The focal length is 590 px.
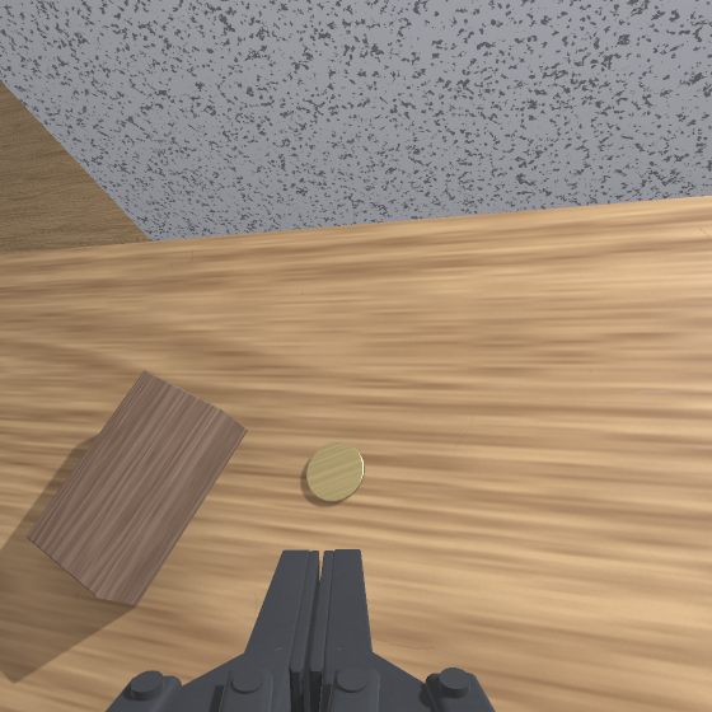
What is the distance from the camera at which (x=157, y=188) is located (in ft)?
2.642

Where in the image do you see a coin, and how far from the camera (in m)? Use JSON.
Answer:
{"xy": [336, 472], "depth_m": 0.232}

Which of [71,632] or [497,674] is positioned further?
[71,632]

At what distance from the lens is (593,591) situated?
187 mm

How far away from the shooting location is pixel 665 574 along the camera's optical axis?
0.601 feet

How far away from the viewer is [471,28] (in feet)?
1.743

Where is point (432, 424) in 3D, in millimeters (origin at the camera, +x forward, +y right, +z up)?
(231, 30, -27)

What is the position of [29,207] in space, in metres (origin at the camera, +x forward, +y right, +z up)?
(1.837, -1.016, 0.462)

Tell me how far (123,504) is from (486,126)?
1.791 ft

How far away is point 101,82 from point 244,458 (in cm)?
58.5

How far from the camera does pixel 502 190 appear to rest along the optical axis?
2.298 feet

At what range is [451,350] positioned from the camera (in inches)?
9.61

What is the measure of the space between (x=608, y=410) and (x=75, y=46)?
25.93 inches

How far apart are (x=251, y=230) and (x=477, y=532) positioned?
0.718 metres

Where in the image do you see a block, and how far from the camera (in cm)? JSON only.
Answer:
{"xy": [136, 488], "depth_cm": 22.9}

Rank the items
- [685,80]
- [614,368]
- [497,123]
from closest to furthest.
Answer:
[614,368] < [685,80] < [497,123]

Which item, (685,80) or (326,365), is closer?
(326,365)

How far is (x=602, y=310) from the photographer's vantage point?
0.760 ft

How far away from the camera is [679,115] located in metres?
0.573
